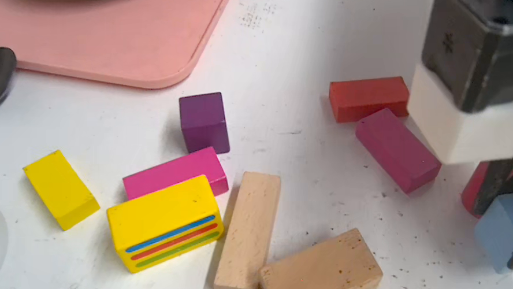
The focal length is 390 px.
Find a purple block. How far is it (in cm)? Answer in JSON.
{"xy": [201, 108], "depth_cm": 26.6}
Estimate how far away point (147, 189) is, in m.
0.244
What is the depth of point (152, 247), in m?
0.219
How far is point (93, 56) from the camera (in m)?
0.331
